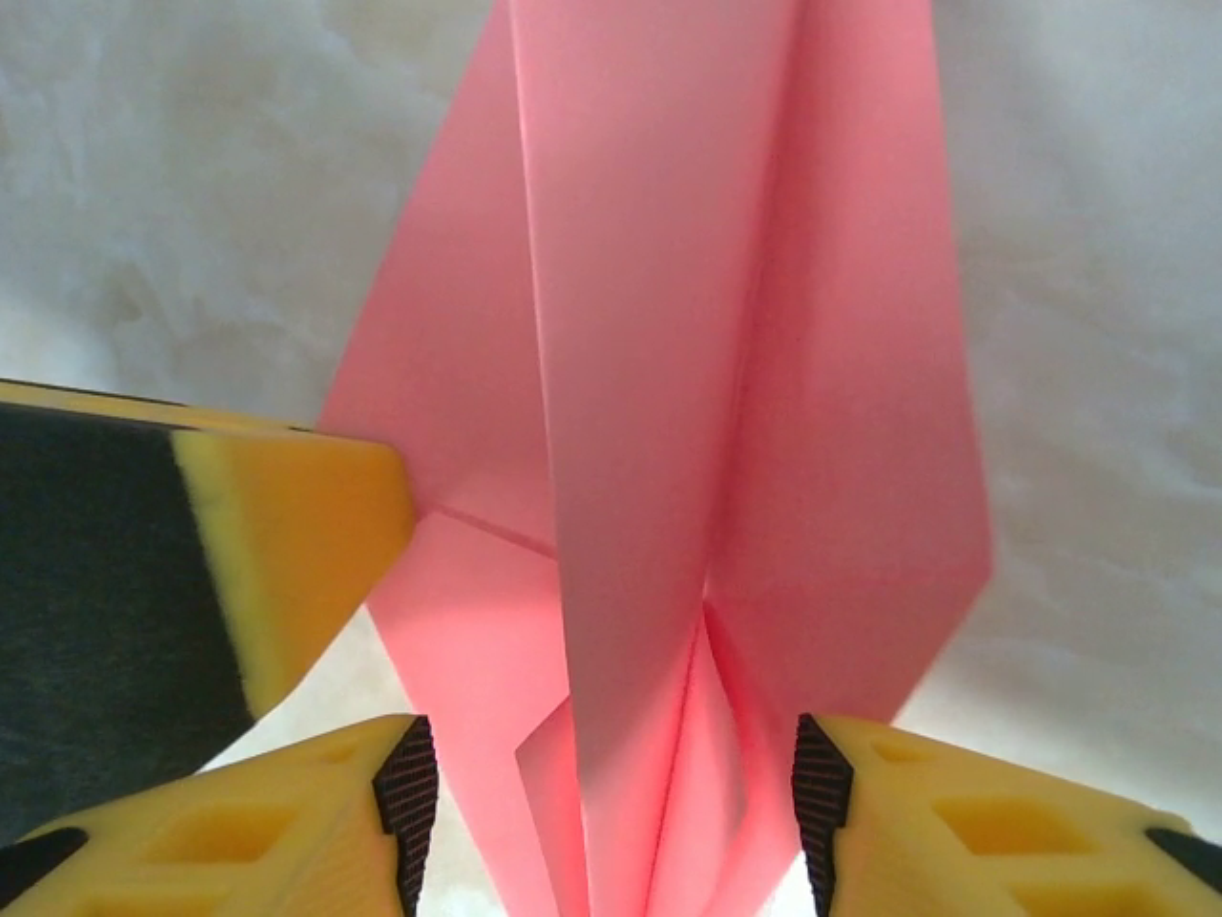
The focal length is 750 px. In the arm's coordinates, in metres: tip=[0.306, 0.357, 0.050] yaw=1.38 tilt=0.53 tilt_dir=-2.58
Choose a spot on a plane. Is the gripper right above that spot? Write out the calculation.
Plane: pixel (709, 383)
Going straight down, the gripper lands at: (709, 644)
Offset right in the image ~ 0.000 m
Offset up in the image ~ 0.047 m
Image right, in the arm's axes = (cos(yaw), sin(yaw)) = (cos(1.38), sin(1.38)) = (0.190, 0.982)
Image up, in the arm's axes = (-sin(yaw), cos(yaw)) = (-0.982, 0.190)
Move = offset right * image right + offset up * image up = 0.000 * (0.190, 0.982) + 0.047 * (-0.982, 0.190) = (-0.046, 0.009) m
Target = tip + move = (0.306, 0.357) + (-0.046, 0.009) = (0.260, 0.366) m
Length of the move = sqrt((-0.046)**2 + 0.009**2) = 0.047 m
Lined up (within 0.02 m)? 0.047 >= 0.02, so no
